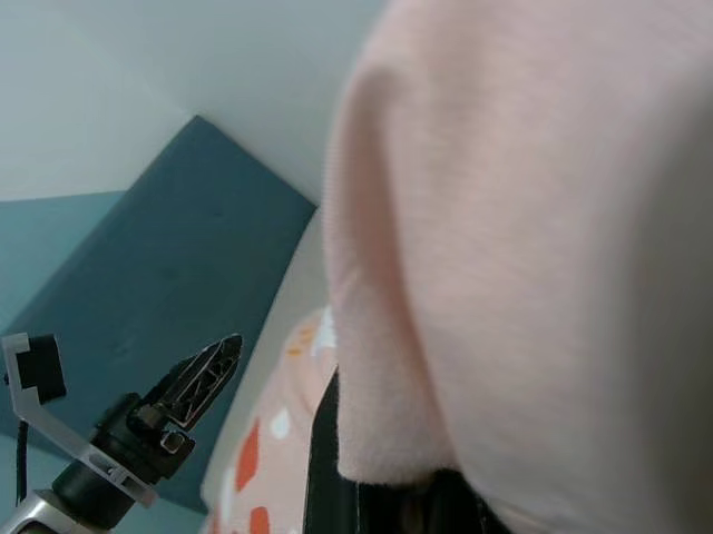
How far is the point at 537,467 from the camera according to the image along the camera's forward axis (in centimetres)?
6.1

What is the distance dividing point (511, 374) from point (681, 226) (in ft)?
0.120

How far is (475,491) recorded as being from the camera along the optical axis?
6.0 centimetres

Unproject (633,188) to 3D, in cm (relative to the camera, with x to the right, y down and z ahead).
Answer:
(4.5, -1.2, 7.2)

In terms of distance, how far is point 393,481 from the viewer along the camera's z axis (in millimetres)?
60

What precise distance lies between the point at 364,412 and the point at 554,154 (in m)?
0.053

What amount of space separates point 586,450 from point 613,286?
2.4 cm

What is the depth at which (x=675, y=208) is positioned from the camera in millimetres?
71

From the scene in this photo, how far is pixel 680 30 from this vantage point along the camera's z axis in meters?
0.082

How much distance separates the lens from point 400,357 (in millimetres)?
66

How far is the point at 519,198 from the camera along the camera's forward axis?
75 mm

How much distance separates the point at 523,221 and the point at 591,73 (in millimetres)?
32

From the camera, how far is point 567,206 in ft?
0.239

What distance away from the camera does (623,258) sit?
0.069 m

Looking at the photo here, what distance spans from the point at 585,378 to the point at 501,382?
0.038 feet

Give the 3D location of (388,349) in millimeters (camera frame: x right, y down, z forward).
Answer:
(5, 13, 66)

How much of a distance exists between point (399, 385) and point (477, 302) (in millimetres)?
18

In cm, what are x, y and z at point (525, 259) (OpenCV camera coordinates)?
(2.7, -0.1, 7.1)
